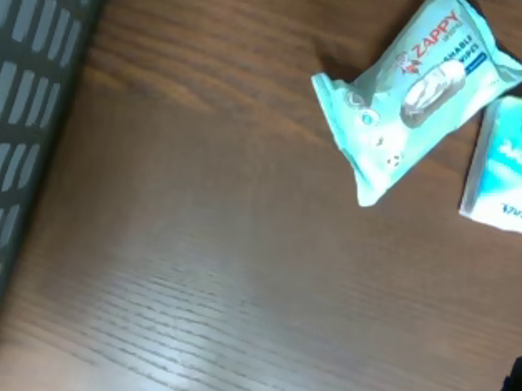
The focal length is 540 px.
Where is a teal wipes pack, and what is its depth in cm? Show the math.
Position in the image: (443, 72)
Endpoints: (337, 144), (492, 34)
Span in the image = sqrt((492 - 337)^2 + (144 - 34)^2) = 190 px
Real span: about 10.3 cm
Depth = focal length * real span / span in the image = 540 * 10.3 / 190 = 29.3 cm
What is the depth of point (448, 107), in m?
0.301
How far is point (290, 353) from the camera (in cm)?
34.6
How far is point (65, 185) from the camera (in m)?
0.354
